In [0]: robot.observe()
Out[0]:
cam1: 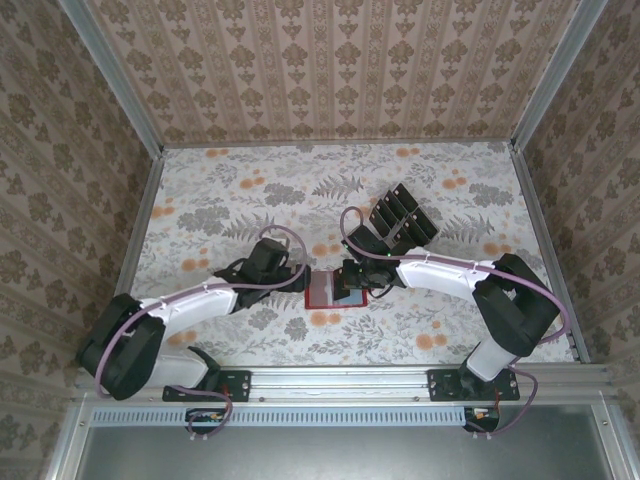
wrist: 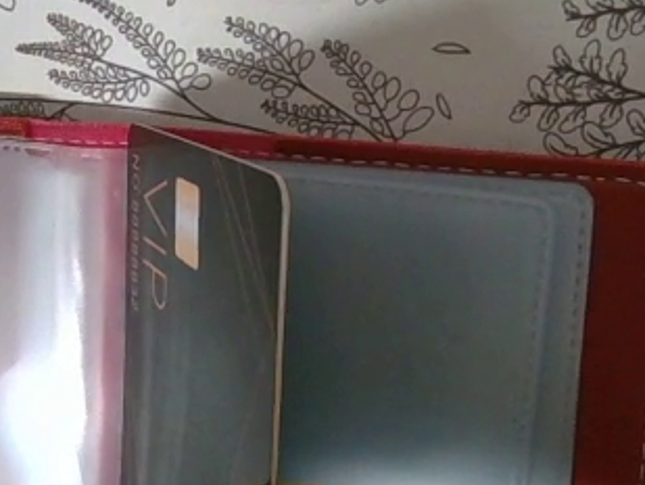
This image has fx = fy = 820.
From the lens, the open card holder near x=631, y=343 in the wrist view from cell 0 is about 10.3 centimeters away.
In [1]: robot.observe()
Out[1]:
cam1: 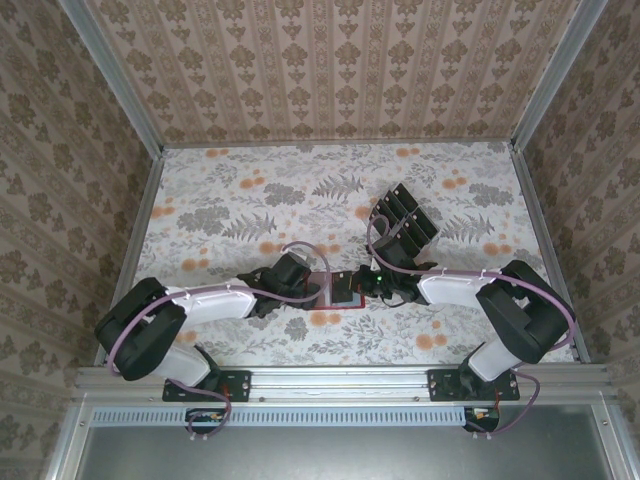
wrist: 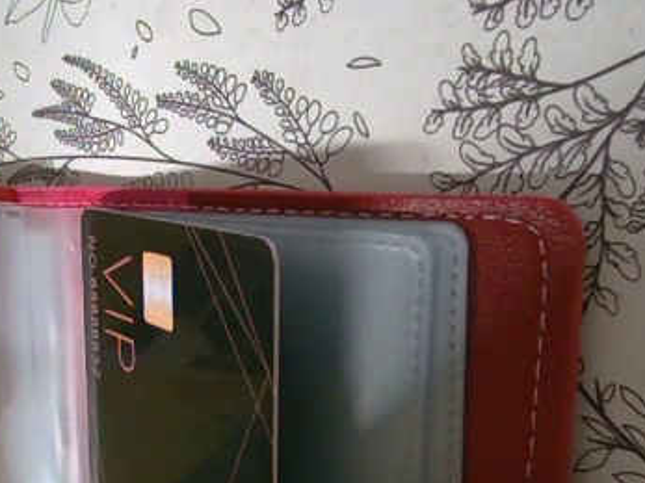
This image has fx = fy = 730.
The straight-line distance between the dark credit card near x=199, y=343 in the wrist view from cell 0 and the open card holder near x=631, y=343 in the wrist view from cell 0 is 5.4 centimeters.
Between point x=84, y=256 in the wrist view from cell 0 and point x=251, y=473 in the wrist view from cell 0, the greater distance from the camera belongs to point x=84, y=256 in the wrist view from cell 0.
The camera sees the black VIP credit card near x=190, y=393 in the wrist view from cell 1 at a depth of 10.1 centimeters.
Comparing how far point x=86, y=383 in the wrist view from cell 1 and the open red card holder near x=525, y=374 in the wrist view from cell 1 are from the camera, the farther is point x=86, y=383 in the wrist view from cell 1.
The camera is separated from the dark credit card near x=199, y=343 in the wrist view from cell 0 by 10.7 centimeters.
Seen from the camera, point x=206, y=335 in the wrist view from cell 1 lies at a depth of 9.8 centimeters.
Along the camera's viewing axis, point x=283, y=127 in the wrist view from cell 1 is 10.6 centimeters out.
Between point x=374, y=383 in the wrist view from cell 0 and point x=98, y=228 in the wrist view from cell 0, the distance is 5.1 centimeters.
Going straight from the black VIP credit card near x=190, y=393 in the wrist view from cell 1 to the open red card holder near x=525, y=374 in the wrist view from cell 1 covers 4.6 centimeters.
